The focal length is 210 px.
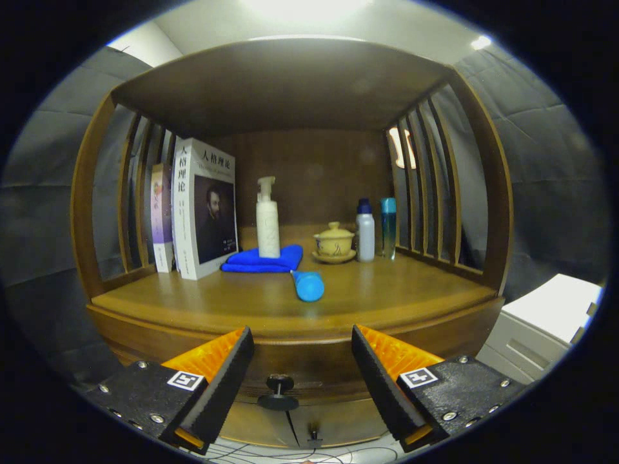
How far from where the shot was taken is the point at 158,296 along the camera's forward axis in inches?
8.54

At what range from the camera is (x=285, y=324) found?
0.170 m

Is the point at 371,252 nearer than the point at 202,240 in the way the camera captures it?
No

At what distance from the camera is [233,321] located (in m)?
0.173

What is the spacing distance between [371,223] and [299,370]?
12.41 inches

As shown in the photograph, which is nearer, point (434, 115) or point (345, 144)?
point (434, 115)

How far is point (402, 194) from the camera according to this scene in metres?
0.458

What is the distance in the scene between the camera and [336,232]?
0.399 metres

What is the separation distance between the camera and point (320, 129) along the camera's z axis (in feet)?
1.613

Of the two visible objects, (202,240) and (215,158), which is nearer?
(202,240)

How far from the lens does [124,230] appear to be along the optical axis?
0.819 ft

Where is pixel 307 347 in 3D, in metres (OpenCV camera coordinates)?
(-0.001, 0.104, 0.142)

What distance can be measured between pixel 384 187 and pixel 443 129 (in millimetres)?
273

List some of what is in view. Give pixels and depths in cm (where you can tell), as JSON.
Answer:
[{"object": "pump bottle", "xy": [267, 219], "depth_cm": 40.3}, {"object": "blue tube", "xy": [307, 285], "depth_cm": 21.9}, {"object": "countertop", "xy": [241, 303], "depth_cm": 21.8}, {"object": "blue cloth", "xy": [262, 260], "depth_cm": 35.9}, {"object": "drawer knob", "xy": [279, 390]}, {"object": "lidded cup", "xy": [334, 243], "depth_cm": 38.9}]

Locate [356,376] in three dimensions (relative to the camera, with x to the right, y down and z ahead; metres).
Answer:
(0.045, 0.146, 0.141)

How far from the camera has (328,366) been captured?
14.1cm

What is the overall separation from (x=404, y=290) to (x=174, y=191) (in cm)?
38.0

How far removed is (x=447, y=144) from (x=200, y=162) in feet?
1.342
